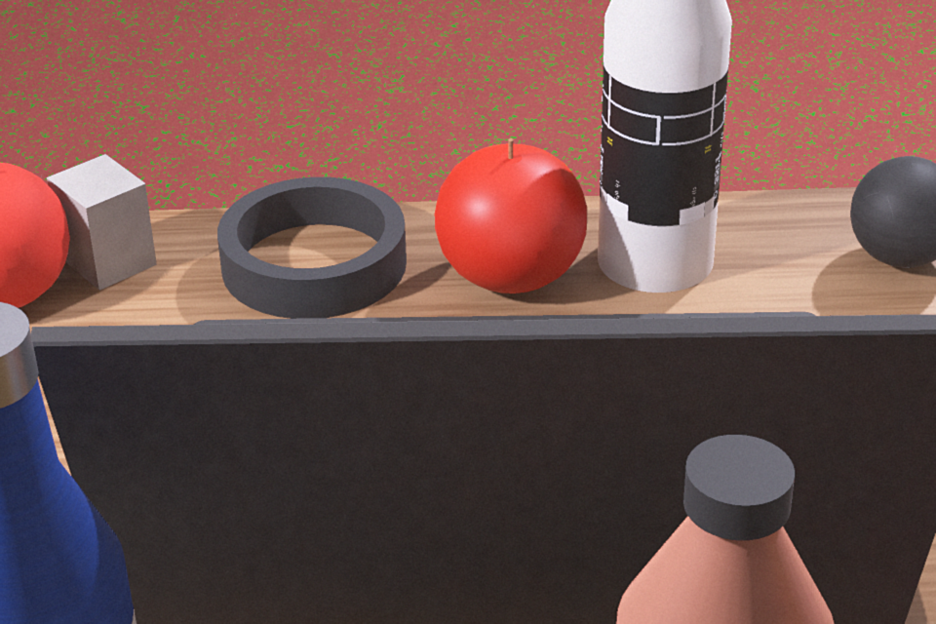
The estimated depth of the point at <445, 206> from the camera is 35 inches.
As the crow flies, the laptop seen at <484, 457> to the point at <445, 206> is 11 inches.
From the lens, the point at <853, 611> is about 28 inches away.
